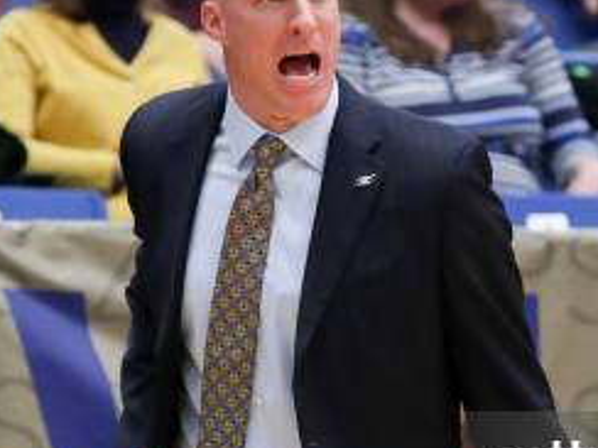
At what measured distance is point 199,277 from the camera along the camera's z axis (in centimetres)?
641

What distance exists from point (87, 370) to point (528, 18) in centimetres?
289

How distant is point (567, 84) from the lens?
42.2ft

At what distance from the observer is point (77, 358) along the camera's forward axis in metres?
10.4

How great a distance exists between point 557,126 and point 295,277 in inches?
257

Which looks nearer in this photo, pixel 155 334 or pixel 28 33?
pixel 155 334

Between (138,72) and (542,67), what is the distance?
108cm

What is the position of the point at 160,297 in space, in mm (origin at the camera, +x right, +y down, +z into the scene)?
(-176, 94, 6528)

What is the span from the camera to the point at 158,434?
6.42 m

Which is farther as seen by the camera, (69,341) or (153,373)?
(69,341)

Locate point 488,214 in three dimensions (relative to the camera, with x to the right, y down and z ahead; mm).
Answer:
(232, -12, 6254)

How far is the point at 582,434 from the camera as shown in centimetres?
1051

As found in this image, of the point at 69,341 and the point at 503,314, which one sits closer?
the point at 503,314

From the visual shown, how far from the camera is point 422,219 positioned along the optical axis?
6223 mm

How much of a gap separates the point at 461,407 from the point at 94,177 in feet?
18.2

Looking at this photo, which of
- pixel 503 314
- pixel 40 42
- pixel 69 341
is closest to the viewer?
pixel 503 314

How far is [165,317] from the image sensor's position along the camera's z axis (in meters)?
6.42

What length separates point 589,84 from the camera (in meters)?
13.6

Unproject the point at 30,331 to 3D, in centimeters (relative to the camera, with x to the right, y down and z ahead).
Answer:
(-54, 22, 1035)

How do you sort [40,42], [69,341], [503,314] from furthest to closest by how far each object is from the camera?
[40,42]
[69,341]
[503,314]

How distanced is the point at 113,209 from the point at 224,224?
17.6 feet

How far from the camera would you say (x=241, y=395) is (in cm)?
630

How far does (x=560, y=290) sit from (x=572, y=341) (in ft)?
0.36
